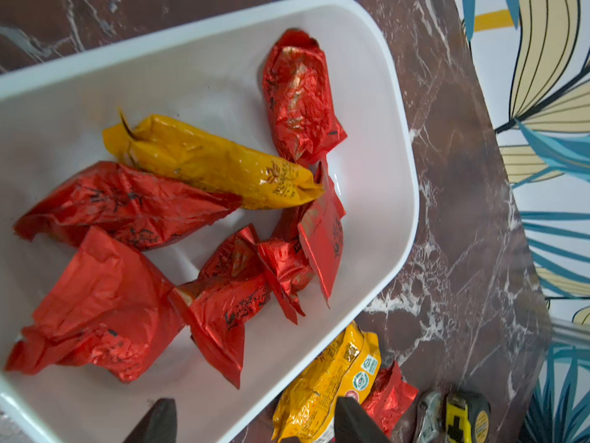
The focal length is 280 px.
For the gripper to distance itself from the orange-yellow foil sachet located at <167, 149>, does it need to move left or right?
Right
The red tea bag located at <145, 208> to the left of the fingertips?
Yes
